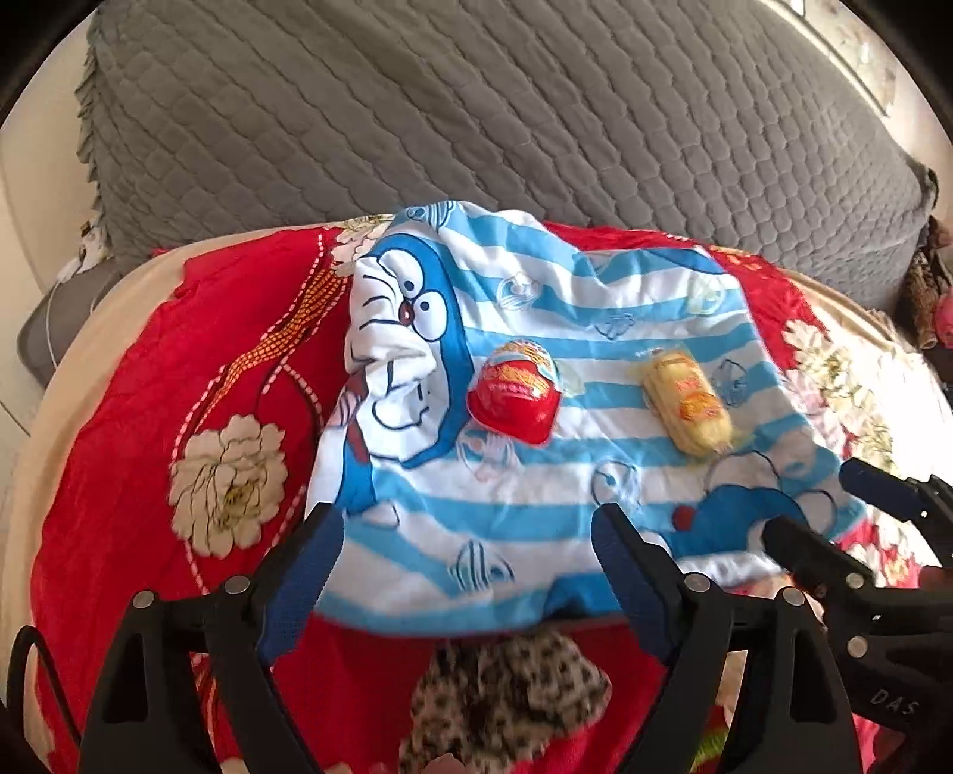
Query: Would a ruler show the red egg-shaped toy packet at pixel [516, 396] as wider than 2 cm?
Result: Yep.
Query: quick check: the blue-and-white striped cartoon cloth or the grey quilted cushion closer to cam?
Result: blue-and-white striped cartoon cloth
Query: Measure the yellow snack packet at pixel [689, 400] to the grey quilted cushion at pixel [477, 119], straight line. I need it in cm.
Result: 39.9
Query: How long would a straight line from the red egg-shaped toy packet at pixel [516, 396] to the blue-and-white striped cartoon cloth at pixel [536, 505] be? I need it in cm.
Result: 6.1
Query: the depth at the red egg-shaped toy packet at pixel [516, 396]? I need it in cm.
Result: 19.1
